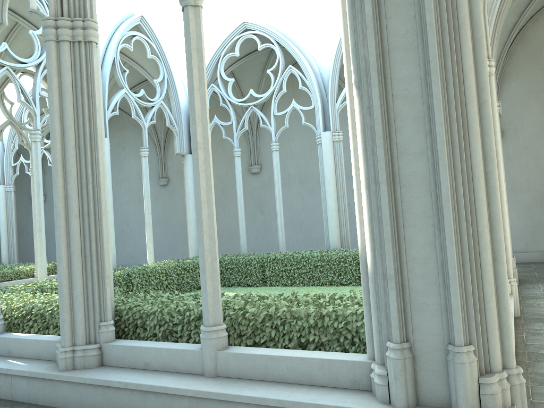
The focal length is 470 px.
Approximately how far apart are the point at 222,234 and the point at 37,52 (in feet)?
35.0

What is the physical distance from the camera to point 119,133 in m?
21.9

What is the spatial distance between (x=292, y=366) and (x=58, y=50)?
4.05 meters

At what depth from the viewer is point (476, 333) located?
3.17m

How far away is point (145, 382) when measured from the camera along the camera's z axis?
4.25 metres

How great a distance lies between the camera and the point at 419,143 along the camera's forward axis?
10.9 ft

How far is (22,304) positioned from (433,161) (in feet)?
18.3

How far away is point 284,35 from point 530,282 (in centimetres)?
907

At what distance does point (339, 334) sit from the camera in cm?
426

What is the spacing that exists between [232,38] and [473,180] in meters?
12.2

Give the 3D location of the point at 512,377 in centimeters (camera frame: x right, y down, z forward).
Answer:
(164, 119, 322)

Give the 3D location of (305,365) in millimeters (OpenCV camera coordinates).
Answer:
(274, 1334, 3885)

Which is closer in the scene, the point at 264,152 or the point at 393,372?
the point at 393,372

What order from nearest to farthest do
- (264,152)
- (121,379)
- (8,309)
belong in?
(121,379)
(8,309)
(264,152)

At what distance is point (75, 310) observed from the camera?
492cm

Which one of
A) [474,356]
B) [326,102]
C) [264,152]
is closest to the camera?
[474,356]

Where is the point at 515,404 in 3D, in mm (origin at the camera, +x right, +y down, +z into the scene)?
(1653, 1357, 3197)

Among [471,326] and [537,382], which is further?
[537,382]

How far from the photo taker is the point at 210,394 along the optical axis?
3896 millimetres

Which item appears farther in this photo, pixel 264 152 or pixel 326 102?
pixel 264 152

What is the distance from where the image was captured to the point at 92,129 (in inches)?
200

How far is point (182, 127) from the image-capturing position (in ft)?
46.8

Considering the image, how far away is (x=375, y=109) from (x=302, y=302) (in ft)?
7.26
